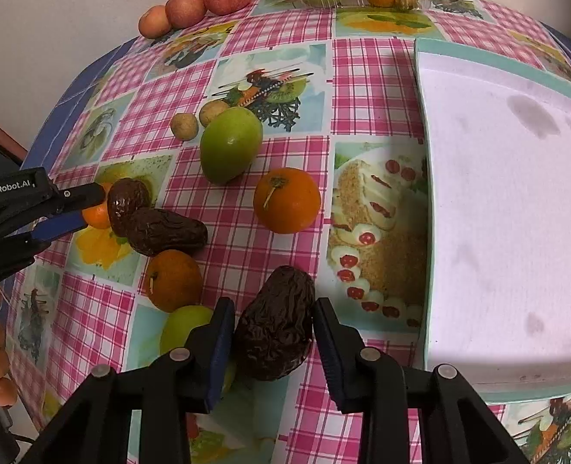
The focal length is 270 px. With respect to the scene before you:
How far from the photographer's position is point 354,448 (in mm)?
99

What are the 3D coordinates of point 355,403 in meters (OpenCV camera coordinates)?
(0.021, 0.050, 0.064)

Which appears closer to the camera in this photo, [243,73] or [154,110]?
[243,73]

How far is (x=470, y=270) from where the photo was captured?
0.12 m

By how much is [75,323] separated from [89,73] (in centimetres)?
61.3

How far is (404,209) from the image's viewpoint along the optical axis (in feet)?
0.46

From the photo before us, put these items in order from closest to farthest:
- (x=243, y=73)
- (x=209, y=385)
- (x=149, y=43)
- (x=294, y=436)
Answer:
(x=209, y=385) < (x=294, y=436) < (x=243, y=73) < (x=149, y=43)

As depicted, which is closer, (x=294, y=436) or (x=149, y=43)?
(x=294, y=436)

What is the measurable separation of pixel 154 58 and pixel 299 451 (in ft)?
1.53

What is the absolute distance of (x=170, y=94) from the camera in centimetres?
24.3

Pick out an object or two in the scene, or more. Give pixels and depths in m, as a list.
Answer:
- glossy green mango (230, 144): 0.151 m
- shiny pink-check tablecloth (238, 251): 0.156 m

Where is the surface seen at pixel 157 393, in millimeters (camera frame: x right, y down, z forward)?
(-34, 43, 55)

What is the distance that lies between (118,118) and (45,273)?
0.688ft

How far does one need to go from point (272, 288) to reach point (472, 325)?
0.11m

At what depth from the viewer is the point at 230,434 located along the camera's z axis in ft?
0.38

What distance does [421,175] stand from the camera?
0.14 metres

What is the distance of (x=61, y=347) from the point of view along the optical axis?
0.533ft

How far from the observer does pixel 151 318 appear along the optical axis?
6.05 inches
